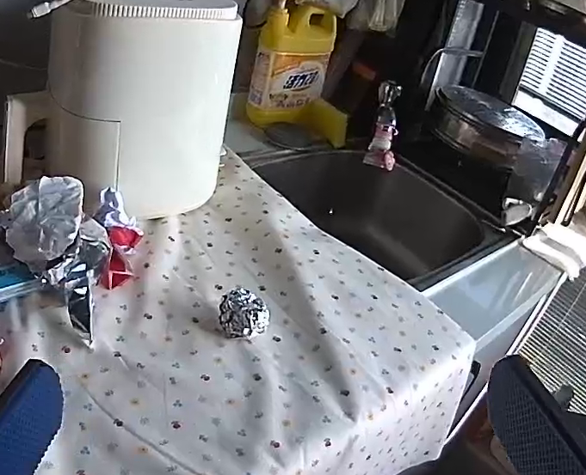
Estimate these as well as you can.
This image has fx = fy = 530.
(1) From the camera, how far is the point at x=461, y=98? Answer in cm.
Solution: 91.7cm.
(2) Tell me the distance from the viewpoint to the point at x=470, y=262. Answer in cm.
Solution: 69.0cm.
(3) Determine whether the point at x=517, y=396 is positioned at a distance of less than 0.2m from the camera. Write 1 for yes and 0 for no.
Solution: 1
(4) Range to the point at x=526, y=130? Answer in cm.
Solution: 84.8cm.
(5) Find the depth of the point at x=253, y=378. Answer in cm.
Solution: 45.7cm.
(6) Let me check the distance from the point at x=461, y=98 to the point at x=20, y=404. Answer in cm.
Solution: 94.6cm.
